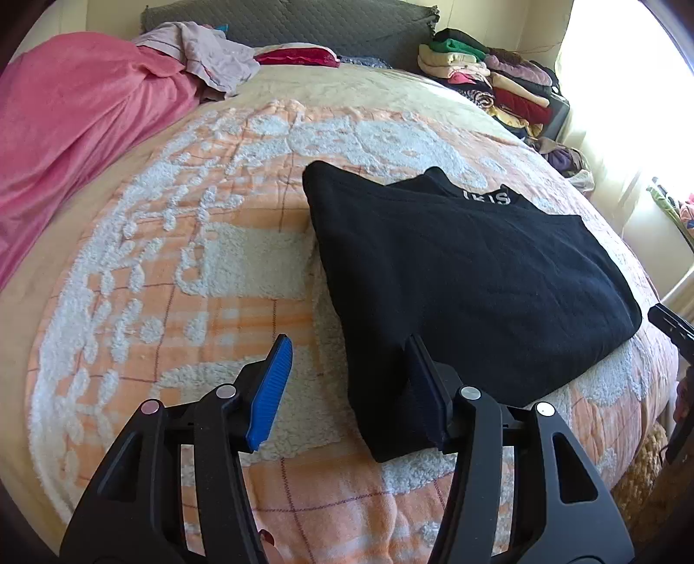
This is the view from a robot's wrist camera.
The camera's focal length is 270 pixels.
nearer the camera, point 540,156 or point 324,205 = point 324,205
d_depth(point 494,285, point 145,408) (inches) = 4.4
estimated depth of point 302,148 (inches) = 13.0
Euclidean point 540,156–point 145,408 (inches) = 38.6
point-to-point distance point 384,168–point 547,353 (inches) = 10.5
